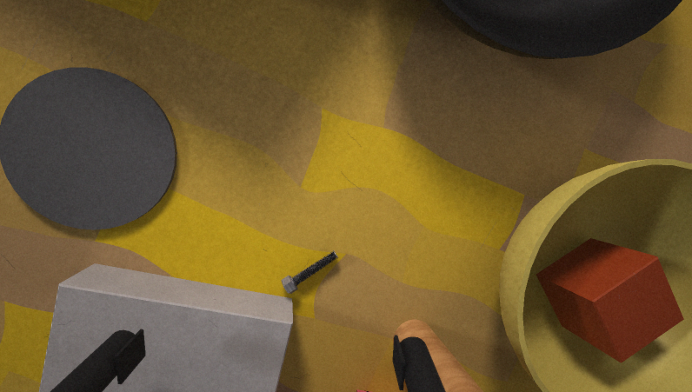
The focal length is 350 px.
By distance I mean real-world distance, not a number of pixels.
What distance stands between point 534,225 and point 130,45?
0.24 m

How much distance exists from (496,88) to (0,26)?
0.913 feet

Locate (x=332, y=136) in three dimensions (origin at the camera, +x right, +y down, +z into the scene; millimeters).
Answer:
(-8, -36, 208)

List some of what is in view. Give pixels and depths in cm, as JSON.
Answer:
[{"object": "coaster", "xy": [87, 148], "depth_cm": 18.2}, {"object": "bowl", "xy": [628, 219], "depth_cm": 23.6}, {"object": "box", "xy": [182, 337], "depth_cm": 17.4}, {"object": "cylinder", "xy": [445, 365], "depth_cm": 18.2}, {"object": "bolt", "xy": [306, 273], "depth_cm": 20.8}, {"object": "block", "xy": [611, 297], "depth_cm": 19.4}]

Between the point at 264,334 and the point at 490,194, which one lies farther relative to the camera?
the point at 490,194

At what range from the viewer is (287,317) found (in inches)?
7.40

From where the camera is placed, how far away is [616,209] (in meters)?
0.23

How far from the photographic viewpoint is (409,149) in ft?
0.71

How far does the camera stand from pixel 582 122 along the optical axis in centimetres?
23.6

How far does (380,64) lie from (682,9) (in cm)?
21.3

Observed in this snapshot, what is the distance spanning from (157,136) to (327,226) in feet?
0.36

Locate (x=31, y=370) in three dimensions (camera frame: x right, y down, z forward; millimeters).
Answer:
(-181, 101, 195)

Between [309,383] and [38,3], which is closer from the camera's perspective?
[38,3]

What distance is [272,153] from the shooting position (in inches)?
8.01

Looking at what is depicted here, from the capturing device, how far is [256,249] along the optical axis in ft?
0.68

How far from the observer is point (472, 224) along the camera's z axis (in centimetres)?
23.1

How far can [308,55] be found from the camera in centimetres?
20.0
